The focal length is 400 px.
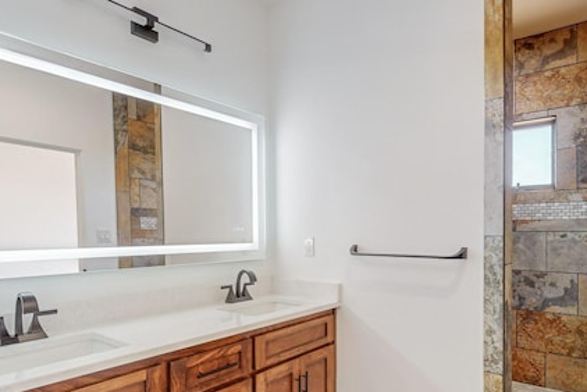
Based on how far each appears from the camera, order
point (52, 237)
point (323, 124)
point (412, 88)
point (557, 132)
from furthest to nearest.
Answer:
point (557, 132) > point (323, 124) > point (412, 88) > point (52, 237)

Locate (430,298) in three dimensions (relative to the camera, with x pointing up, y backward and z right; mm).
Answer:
(-512, -1895, 688)

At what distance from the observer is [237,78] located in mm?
2555

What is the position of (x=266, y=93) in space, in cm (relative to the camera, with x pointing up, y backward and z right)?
(67, -273, -17)

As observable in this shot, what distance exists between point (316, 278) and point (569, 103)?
2257 millimetres

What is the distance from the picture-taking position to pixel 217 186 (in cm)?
239

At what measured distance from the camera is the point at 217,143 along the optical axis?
2.41 meters

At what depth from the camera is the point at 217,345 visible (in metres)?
1.66

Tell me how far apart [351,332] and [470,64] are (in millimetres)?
1522

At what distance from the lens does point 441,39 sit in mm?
1954

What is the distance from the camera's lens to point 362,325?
2150mm

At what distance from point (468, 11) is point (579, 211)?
1.80 meters

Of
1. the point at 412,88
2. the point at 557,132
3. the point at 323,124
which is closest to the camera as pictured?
the point at 412,88

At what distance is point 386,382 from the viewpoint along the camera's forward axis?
2022 millimetres

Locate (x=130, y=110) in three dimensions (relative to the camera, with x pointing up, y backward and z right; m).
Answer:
(0.40, -2.03, -0.78)

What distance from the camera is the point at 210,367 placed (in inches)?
63.8

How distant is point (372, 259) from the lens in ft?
7.01

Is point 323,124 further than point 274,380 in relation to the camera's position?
Yes

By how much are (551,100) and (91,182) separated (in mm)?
3082

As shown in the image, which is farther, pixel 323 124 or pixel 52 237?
pixel 323 124

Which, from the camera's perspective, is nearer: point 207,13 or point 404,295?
point 404,295

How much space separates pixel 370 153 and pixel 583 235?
180 cm

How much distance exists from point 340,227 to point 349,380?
882mm
